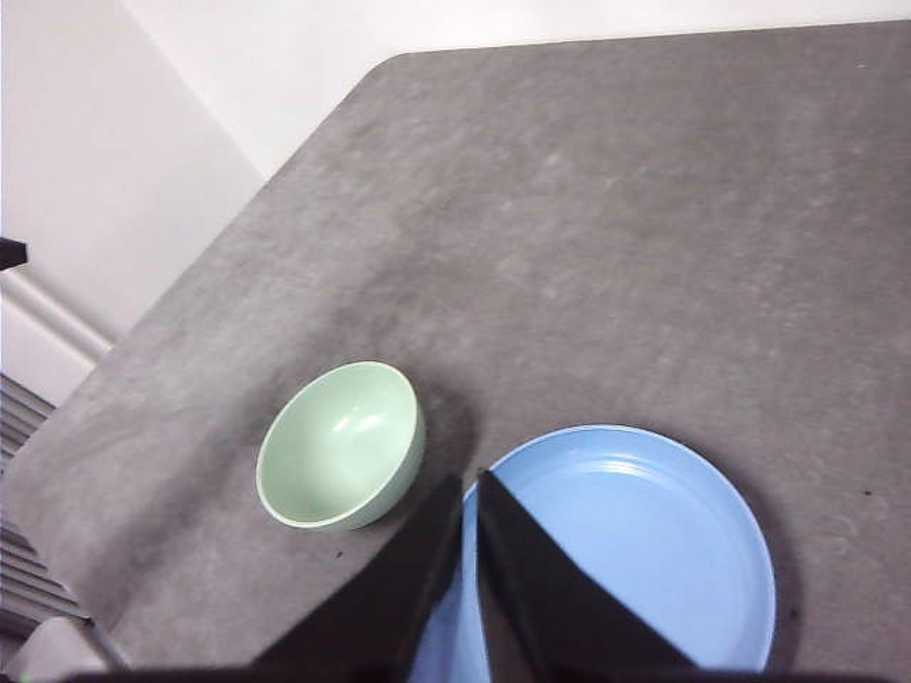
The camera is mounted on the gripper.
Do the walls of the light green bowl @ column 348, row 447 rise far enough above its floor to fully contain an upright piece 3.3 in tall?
Nope.
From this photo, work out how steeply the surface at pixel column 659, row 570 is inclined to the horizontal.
1 degree.
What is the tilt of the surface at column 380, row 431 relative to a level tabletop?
17 degrees.
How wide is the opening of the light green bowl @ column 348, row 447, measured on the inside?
5.2 in.
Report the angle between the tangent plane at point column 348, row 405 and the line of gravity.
41 degrees.
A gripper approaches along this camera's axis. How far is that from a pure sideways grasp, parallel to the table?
45 degrees.
